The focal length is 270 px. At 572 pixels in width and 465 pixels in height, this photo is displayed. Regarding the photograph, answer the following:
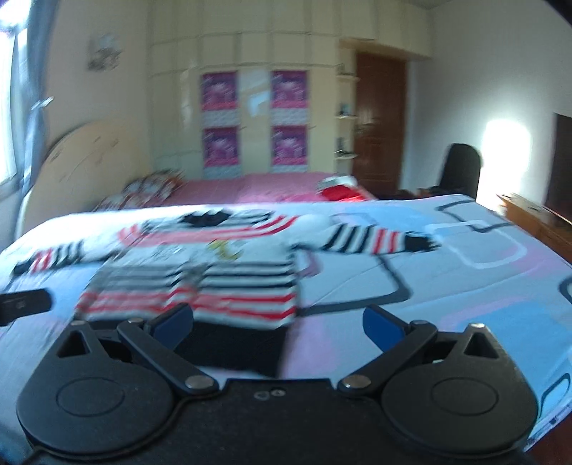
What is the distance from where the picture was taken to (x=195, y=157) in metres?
2.751

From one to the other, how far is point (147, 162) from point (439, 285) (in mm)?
2769

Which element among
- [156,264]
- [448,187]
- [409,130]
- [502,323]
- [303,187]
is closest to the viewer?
[502,323]

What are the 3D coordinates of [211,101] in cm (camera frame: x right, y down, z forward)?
(-73.5, -154.8, 248.9)

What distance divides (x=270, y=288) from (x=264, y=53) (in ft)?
9.219

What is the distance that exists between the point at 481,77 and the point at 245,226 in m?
2.918

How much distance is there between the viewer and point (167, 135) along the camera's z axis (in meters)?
2.588

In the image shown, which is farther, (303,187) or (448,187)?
(448,187)

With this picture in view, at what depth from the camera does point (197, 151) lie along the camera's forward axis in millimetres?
2725

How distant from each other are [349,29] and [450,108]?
57.65 inches

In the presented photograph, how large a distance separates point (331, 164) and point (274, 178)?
105.9 centimetres

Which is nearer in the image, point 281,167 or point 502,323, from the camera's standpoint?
point 502,323

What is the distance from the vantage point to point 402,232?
2.081 feet

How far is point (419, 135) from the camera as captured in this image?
3.054m

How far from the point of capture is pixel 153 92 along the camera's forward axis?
7.655 feet

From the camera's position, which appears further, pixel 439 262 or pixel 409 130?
pixel 409 130

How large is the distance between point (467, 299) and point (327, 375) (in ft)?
0.986

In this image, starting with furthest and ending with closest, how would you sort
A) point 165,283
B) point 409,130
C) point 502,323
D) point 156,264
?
point 409,130, point 156,264, point 165,283, point 502,323

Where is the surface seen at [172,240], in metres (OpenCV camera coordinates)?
(-0.269, -0.016, 0.631)

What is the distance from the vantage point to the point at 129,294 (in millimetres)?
428

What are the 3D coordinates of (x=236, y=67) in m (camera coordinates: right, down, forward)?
(-0.460, -1.892, 2.338)

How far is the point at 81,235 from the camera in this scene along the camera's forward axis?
26.20 inches

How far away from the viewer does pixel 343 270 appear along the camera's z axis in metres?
0.509
